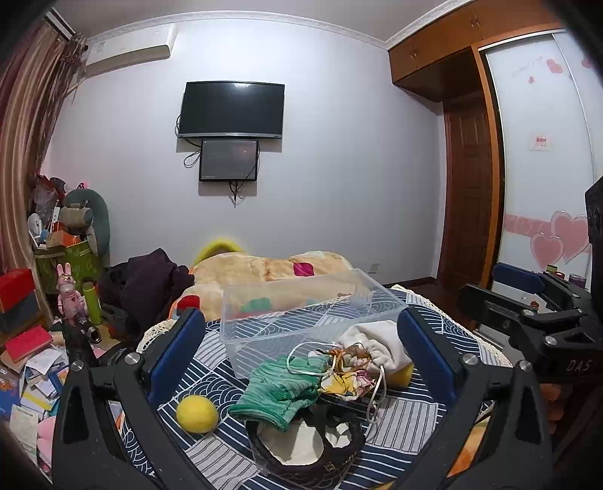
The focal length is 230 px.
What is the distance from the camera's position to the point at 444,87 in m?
1.53

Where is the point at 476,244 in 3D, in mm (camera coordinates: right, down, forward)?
(1630, 3, 1714)

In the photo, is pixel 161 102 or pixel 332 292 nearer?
pixel 332 292

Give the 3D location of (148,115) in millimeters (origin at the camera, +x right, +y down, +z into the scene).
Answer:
(-1121, -933, 1223)

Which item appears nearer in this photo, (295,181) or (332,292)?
(332,292)

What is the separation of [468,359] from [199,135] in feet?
5.46

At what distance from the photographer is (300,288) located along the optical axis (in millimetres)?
430

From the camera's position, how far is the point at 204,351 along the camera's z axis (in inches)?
12.46

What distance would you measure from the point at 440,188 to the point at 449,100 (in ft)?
3.38

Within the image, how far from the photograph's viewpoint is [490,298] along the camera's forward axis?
0.09 metres

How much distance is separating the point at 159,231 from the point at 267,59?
1.56 m

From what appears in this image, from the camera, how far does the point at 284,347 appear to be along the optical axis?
0.27 m

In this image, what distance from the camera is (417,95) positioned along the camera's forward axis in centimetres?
184.4

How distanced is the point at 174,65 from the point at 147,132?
0.59 m

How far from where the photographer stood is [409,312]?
0.10 metres

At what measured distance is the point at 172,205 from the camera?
4.706ft

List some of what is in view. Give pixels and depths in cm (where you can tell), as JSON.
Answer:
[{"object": "yellow ball", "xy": [196, 413], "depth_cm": 17.3}, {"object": "green knit cloth", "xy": [278, 391], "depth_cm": 17.5}, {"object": "black-rimmed cap", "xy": [305, 445]}, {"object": "floral pouch", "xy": [348, 376], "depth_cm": 20.6}, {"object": "white drawstring pouch", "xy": [377, 343], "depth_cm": 23.0}, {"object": "wardrobe", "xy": [542, 189]}]

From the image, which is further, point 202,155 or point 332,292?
point 202,155
